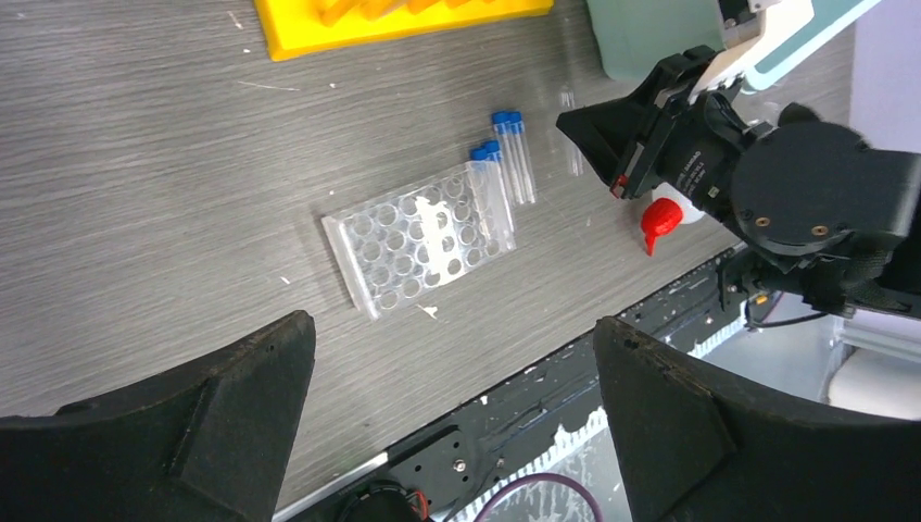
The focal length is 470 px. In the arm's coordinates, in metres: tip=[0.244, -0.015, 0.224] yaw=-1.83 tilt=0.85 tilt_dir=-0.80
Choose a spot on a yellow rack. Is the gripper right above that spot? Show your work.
Yellow rack: pixel (308, 26)
Spot straight below the gripper: (303, 245)
Error right in the picture ~ 0.007 m
Error up in the picture ~ 0.139 m
Picture right, in the arm's axes = (cos(yaw), sin(yaw)) = (cos(-1.83), sin(-1.83)) = (-0.256, -0.967)
Picture up, in the arm's axes = (-sin(yaw), cos(yaw)) = (0.967, -0.256)
Move = error right * picture right + error up * picture up = 0.007 * (-0.256, -0.967) + 0.139 * (0.967, -0.256) = (0.133, -0.042) m
Target = tip + move = (0.244, -0.015) + (0.133, -0.042) = (0.377, -0.057) m
Length of the move = sqrt(0.133**2 + (-0.042)**2) = 0.139 m
Lined up (within 0.02 m)? 0.139 >= 0.02, so no
